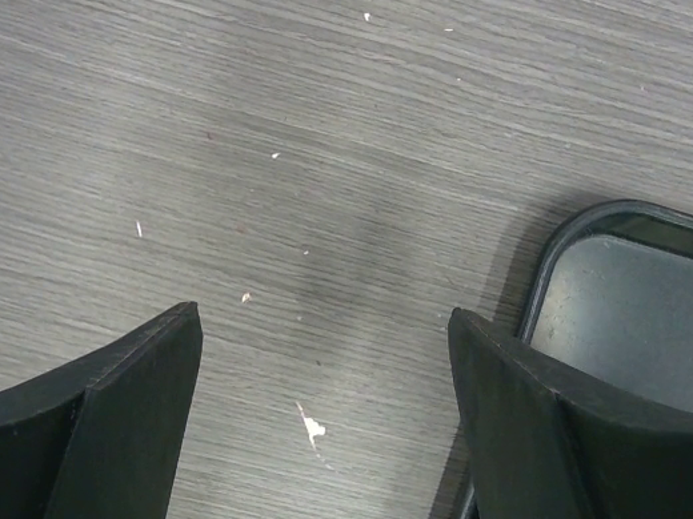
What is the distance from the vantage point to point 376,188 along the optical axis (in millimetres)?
235

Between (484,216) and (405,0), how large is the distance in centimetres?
10.1

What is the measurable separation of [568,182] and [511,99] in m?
0.046

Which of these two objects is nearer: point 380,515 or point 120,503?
point 120,503

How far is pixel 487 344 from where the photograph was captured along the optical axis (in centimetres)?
11.5

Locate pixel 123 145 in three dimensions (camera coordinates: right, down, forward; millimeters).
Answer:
(-99, -50, 226)

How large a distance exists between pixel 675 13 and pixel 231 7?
198 mm

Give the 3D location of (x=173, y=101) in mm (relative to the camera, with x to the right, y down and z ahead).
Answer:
(-76, -69, 226)

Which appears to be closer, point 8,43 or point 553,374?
point 553,374

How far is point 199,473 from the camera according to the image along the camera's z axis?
0.798ft

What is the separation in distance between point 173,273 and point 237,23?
0.114 meters

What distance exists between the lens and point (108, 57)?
0.222 meters

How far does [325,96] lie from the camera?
0.754 ft

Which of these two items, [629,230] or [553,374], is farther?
[629,230]

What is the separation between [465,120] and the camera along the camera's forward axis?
0.769ft

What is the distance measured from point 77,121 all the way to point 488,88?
182 mm

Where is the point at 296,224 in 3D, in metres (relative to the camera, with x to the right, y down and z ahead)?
(-0.023, -0.016, 0.234)

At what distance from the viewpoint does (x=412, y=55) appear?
0.230m

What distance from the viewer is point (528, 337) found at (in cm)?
23.2

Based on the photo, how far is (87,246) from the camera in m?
0.230

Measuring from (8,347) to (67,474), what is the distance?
195 millimetres
